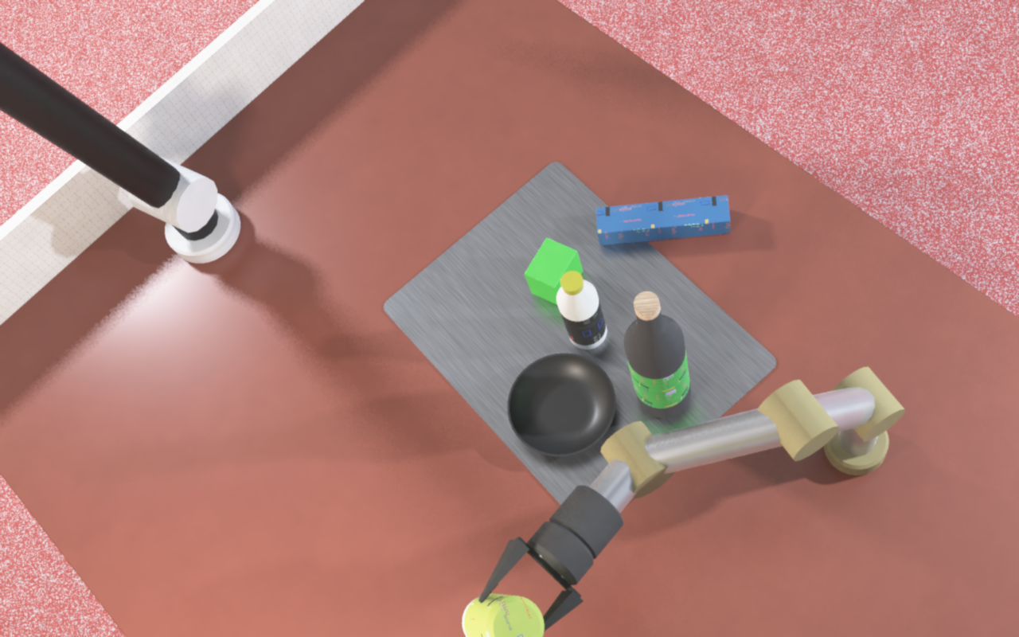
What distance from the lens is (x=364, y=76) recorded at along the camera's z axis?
1.96 meters

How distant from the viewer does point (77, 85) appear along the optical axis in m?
3.12

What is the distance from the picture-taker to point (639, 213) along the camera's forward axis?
1708 millimetres

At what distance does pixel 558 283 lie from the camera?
1.66 metres

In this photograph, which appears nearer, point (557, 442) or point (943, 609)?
point (943, 609)

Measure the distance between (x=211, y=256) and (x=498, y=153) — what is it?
0.49 meters

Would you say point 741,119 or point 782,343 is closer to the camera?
point 782,343

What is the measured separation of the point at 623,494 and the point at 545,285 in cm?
43.0

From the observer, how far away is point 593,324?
1610 millimetres

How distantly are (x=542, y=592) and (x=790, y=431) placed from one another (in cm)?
46.0

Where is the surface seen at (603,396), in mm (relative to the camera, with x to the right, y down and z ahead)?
(133, 109, 1627)

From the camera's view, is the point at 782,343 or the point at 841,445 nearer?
the point at 841,445

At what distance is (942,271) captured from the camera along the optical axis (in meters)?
1.63

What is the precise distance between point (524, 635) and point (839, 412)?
17.02 inches

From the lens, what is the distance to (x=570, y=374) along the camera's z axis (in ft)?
5.43

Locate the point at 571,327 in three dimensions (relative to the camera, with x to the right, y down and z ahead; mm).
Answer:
(86, 13, 1616)

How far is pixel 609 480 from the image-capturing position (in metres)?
1.32

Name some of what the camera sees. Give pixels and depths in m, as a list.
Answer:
- box [663, 220]: 1.696 m
- bottle [581, 311]: 1.566 m
